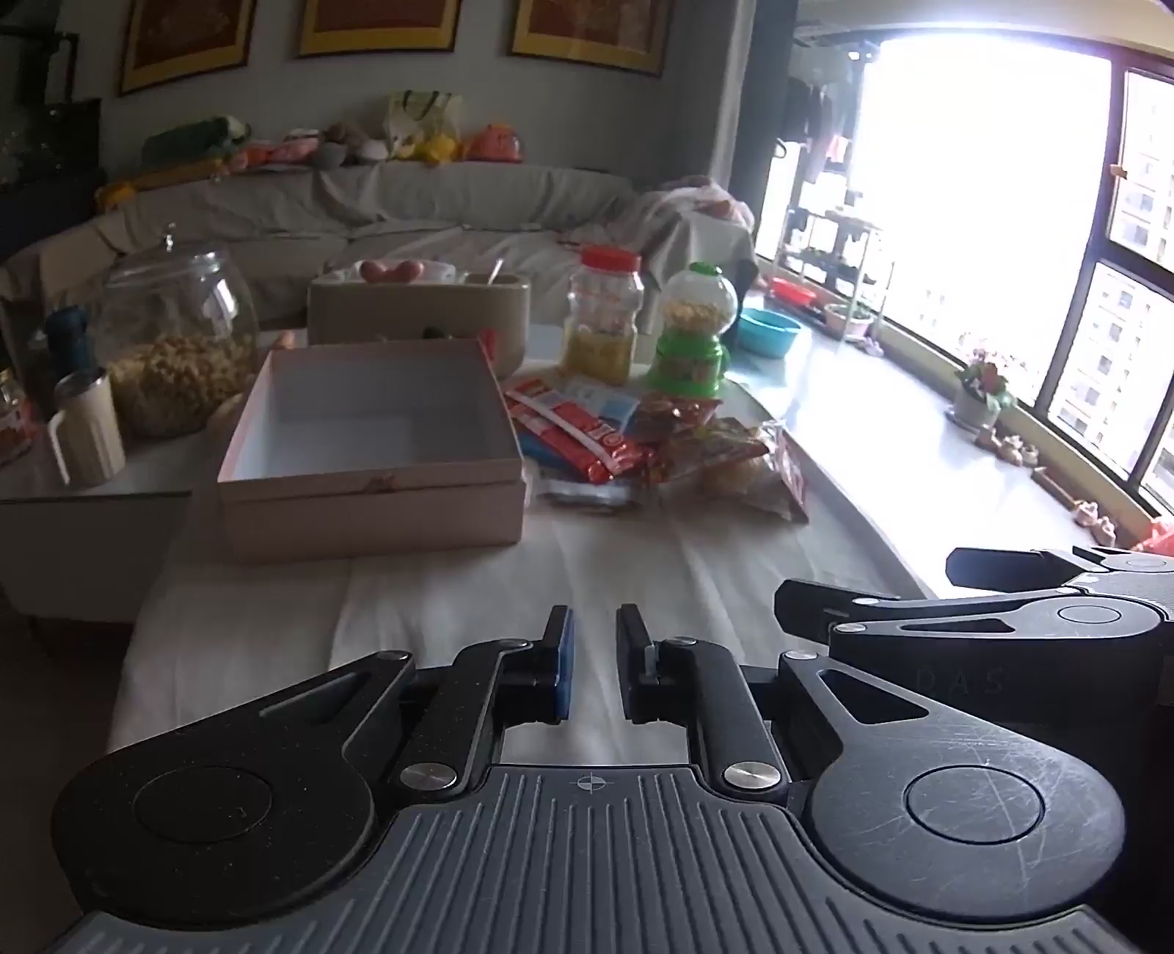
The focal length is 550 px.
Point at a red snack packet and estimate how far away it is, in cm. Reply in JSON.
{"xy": [572, 432], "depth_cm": 47.7}
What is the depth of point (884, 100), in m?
2.278
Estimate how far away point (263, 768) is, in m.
0.054
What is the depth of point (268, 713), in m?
0.068
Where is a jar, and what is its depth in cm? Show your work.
Pixel: (605, 296)
Opposite edges: (570, 308), (635, 320)
Size in pixels = √((635 − 570)² + (320 − 308)²) = 66 px
True size ≈ 7.2 cm
Depth = focal length × true size / size in pixels = 550 × 7.2 / 66 = 60.0 cm
